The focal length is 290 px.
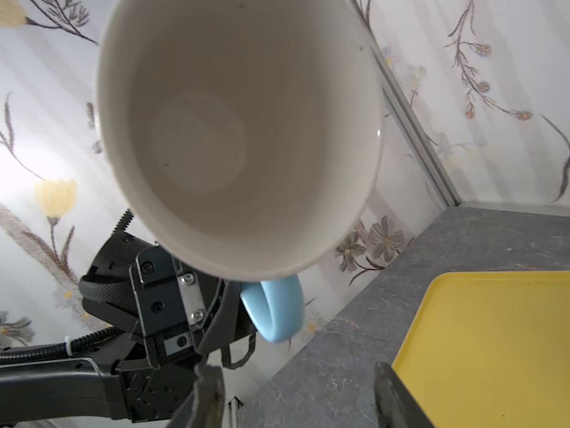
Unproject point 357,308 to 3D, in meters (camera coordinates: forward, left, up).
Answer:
(0.657, -0.168, -0.204)

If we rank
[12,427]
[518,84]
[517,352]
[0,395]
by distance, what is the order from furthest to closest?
[518,84] → [517,352] → [12,427] → [0,395]

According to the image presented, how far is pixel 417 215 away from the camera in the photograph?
0.762 meters

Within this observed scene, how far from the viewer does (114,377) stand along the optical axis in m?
0.243

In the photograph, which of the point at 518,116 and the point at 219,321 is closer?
the point at 219,321

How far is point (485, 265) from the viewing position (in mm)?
512

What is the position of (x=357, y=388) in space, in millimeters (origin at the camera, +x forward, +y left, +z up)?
(489, -126, -281)

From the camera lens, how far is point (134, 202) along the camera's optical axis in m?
0.066

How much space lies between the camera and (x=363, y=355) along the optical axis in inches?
21.13

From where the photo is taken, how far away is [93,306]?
0.701ft

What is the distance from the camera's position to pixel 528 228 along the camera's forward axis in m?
0.510

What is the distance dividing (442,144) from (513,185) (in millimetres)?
174

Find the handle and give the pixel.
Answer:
(274, 311)

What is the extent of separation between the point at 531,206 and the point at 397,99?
36.0 centimetres

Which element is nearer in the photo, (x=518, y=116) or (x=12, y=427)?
(x=12, y=427)

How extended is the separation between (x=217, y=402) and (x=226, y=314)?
0.297 feet

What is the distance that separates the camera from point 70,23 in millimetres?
562

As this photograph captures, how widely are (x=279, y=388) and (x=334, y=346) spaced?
0.483 feet
